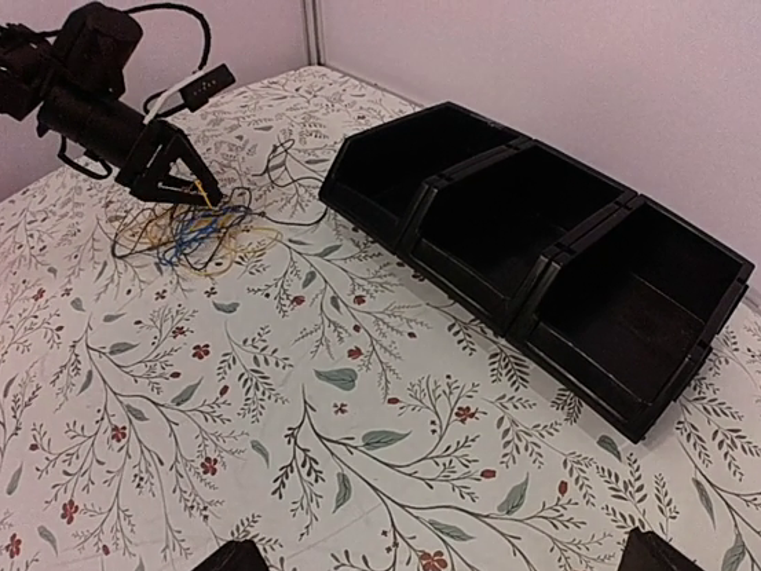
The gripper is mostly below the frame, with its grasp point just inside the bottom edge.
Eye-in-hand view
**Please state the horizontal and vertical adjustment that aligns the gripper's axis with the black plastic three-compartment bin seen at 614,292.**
Right 6.4 inches / down 2.2 inches.

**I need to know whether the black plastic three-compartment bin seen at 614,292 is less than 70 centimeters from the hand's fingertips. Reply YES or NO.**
YES.

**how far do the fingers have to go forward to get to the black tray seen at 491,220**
15.2 inches.

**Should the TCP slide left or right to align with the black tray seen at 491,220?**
Right.

